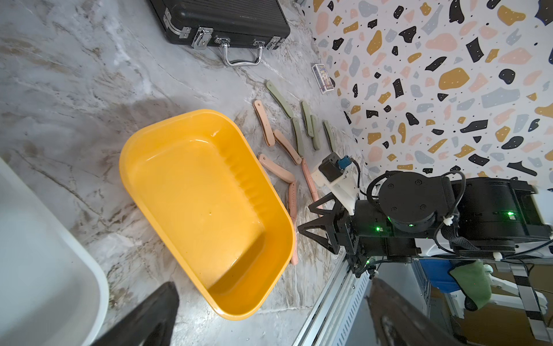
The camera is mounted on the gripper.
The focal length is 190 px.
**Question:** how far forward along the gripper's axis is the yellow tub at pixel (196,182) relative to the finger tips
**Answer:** 0.197 metres

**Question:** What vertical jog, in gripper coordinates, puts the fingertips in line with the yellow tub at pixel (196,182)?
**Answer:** down 0.047 metres

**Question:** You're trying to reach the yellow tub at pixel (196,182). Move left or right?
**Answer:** left

